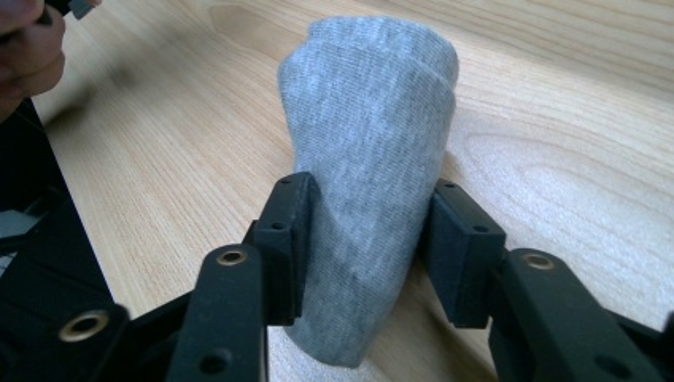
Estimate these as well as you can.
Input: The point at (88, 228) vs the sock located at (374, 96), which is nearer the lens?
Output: the sock located at (374, 96)
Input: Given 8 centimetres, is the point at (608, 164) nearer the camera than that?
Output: no
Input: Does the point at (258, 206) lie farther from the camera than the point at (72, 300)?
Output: no
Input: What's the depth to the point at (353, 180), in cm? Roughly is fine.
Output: ~8 centimetres
